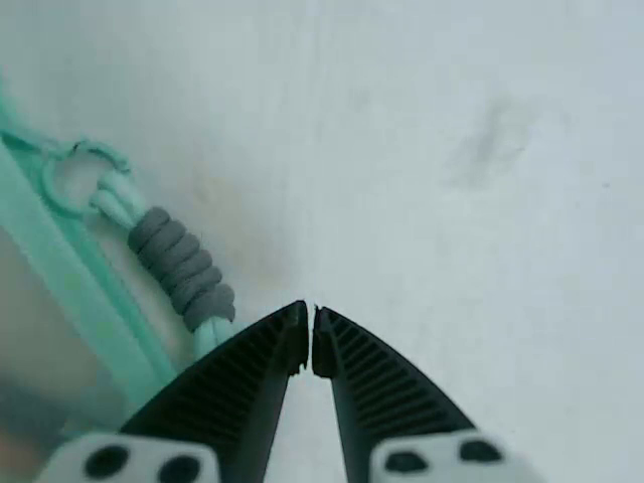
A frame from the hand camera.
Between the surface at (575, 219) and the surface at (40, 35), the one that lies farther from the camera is the surface at (575, 219).
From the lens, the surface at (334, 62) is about 0.170 m away.
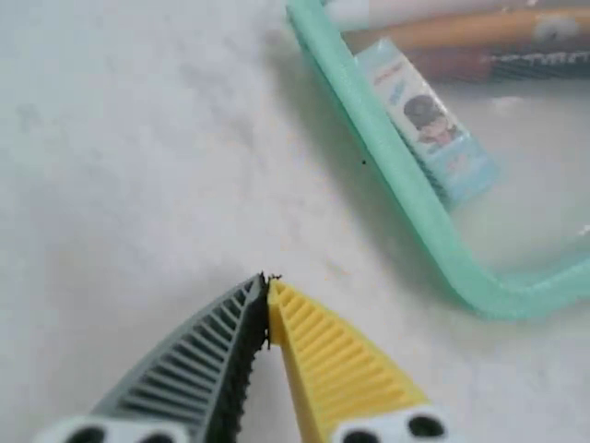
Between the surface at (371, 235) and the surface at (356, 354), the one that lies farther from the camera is the surface at (371, 235).
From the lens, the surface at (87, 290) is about 0.169 m away.
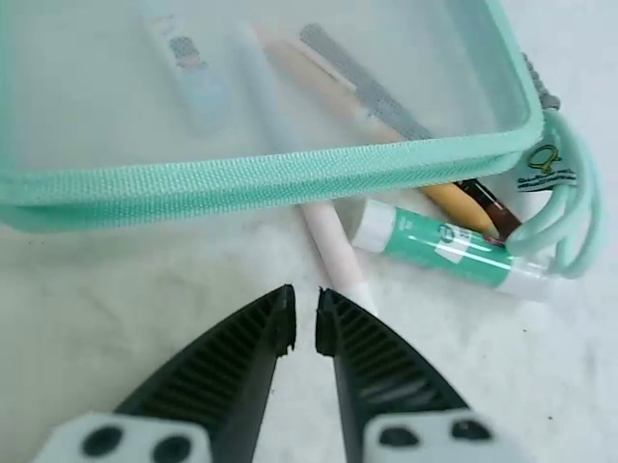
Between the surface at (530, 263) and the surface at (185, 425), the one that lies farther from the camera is the surface at (530, 263).
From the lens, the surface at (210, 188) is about 0.127 m away.
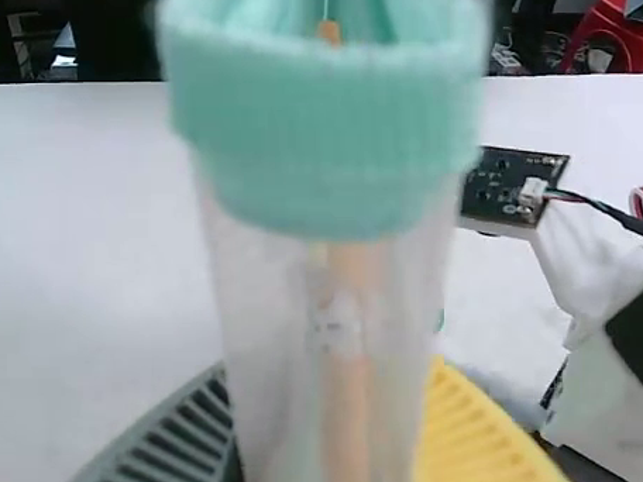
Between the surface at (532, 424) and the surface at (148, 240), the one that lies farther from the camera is the surface at (148, 240).
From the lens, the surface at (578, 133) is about 0.476 m away.
